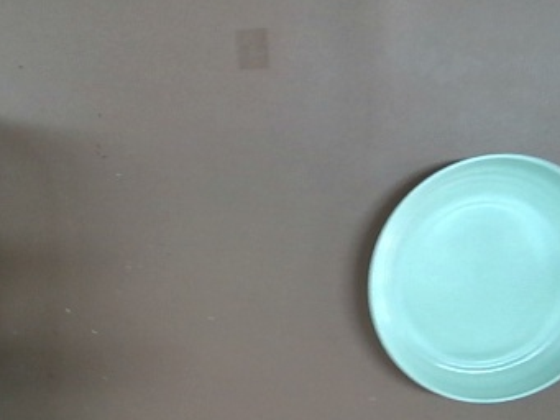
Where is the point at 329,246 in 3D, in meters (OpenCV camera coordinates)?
(0.039, 0.030, 0.516)

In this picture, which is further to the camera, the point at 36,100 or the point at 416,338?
the point at 416,338

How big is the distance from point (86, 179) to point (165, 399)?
0.190m

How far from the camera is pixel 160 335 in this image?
50.6cm

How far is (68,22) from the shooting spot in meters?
0.479

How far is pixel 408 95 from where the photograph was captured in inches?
20.22

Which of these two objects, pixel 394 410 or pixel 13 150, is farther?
pixel 394 410

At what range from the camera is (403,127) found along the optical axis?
0.515 metres

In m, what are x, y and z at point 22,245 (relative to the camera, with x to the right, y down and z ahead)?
(-0.204, 0.028, 0.488)

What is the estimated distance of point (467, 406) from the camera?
0.541 meters

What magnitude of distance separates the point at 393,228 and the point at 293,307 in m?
0.101

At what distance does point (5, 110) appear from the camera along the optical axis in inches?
18.83

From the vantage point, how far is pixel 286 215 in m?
0.510

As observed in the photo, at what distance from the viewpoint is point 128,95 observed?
488mm

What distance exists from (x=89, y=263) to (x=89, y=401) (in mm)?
115

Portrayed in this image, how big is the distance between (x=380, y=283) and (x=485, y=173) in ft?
0.385

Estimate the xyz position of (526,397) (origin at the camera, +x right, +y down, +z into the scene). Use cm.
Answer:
(20.9, 16.0, 54.6)

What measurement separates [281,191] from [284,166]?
19mm

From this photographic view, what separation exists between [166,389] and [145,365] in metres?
0.027

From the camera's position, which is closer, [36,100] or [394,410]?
[36,100]

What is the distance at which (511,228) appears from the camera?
524mm
